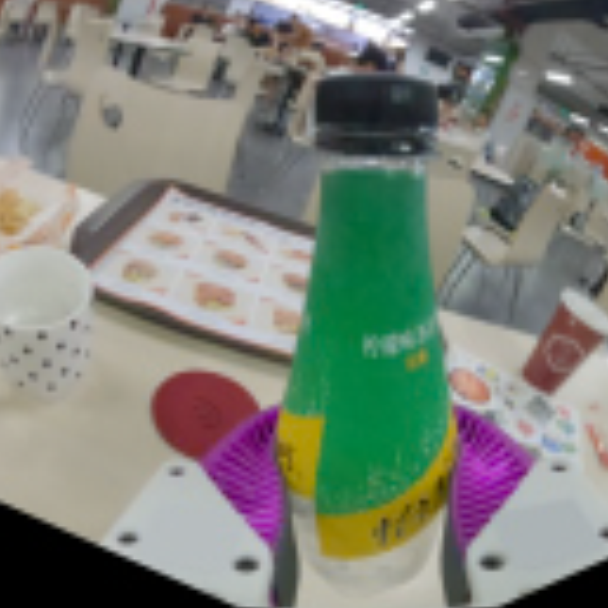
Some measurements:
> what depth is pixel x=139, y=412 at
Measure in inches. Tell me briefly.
The estimated depth of pixel x=139, y=412 from the camera is 11.4 in.
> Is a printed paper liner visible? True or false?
True
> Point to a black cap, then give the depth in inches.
x=374, y=115, 3.0 in
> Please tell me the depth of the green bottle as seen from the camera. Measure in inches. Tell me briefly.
The distance between the lens and the green bottle is 3.6 in.
